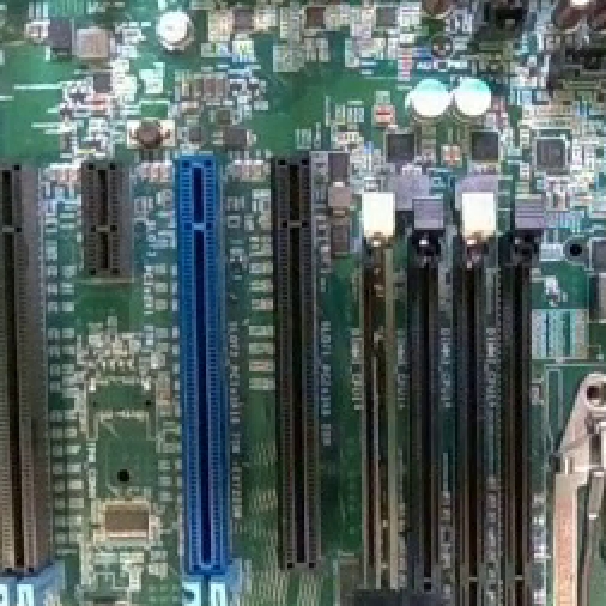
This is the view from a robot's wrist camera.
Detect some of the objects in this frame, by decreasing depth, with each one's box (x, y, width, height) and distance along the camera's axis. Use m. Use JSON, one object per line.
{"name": "black expansion slot", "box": [359, 244, 46, 345], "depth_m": 0.213}
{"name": "black expansion slot", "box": [271, 153, 50, 417], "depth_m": 0.211}
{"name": "black expansion slot", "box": [79, 160, 55, 120], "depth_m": 0.206}
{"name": "blue expansion slot", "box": [175, 153, 55, 424], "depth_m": 0.206}
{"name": "black expansion slot", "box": [407, 225, 36, 367], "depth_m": 0.204}

